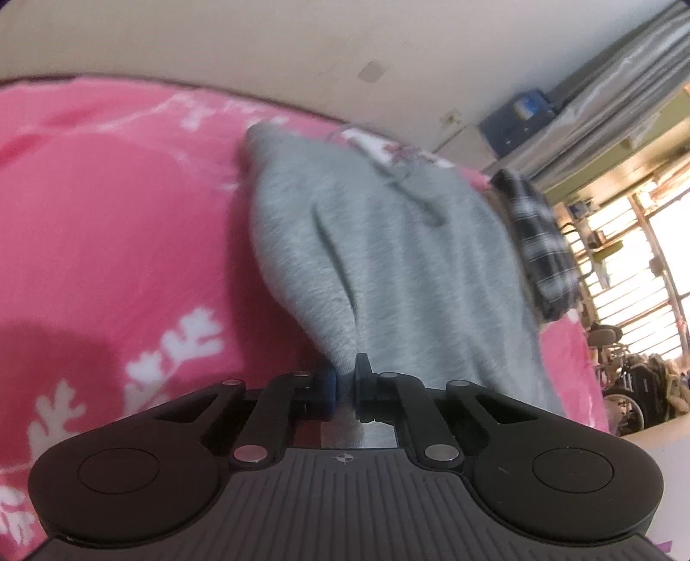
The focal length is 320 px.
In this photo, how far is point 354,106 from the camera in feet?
3.62

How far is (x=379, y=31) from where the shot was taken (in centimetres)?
80.3

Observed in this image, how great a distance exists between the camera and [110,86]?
6.58 inches

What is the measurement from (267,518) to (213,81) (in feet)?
3.65

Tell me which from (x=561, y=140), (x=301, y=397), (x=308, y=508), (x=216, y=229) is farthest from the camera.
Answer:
(x=561, y=140)

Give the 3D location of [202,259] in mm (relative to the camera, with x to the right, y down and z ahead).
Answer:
(-81, -13, 169)

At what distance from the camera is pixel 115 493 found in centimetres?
3.9

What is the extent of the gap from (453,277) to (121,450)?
0.27 m

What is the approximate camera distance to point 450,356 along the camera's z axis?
0.754 feet

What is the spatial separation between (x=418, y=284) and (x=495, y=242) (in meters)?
0.17

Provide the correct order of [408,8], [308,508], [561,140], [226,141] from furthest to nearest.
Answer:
[561,140] > [408,8] > [226,141] > [308,508]

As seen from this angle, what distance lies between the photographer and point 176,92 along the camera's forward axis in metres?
0.21

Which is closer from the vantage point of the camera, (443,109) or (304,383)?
(304,383)

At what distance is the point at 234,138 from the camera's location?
22.1 cm

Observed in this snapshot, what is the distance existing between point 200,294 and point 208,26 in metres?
0.92

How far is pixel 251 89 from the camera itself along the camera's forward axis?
0.90 meters

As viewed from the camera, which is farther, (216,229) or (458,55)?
(458,55)

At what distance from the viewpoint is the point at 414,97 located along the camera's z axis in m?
1.12

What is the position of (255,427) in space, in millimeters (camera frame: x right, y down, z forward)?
(-22, 35, 70)

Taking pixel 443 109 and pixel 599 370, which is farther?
pixel 599 370

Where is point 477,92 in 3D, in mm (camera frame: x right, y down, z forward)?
(567, -819, 1137)

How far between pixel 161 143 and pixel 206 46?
83.6 centimetres

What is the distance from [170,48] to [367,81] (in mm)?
688
